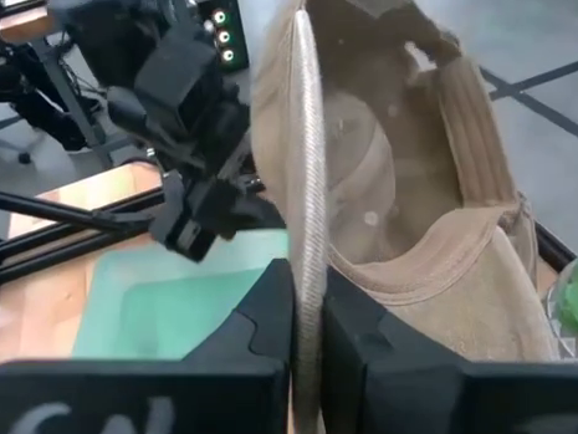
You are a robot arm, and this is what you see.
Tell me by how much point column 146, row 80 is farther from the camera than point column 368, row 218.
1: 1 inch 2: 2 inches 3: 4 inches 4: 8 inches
2
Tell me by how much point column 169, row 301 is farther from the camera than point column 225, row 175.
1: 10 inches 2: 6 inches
1
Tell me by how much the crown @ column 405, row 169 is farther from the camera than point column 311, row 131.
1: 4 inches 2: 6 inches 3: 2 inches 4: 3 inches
1
